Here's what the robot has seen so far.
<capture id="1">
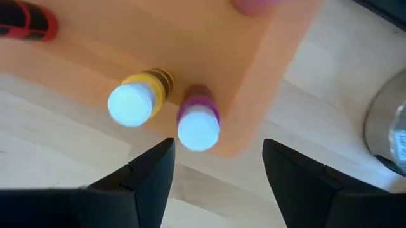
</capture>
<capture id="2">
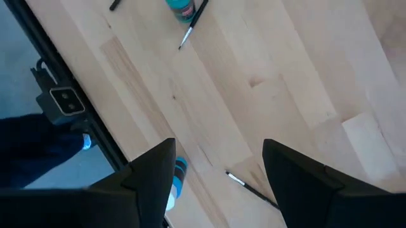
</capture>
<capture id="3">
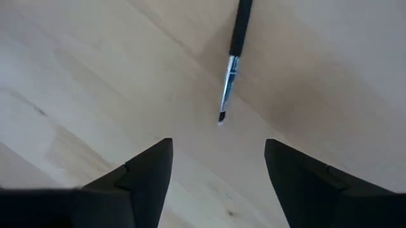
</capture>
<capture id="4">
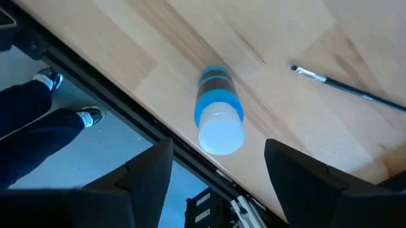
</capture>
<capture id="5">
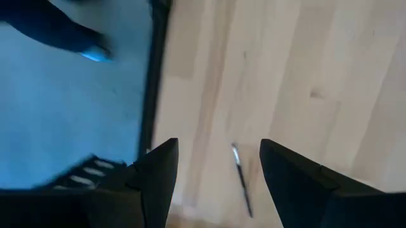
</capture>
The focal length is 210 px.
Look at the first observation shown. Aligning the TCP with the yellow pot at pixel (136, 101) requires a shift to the left.
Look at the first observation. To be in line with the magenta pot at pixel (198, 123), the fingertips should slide 0.013 m left.
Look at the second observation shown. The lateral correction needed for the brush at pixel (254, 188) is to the right.
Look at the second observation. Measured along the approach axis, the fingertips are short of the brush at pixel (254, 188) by 0.178 m.
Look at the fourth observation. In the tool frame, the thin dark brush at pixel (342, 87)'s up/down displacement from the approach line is 0.008 m up.
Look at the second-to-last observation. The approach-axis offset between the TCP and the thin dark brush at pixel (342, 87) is 0.103 m.
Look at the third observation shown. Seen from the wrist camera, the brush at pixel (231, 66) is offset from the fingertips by 0.005 m right.
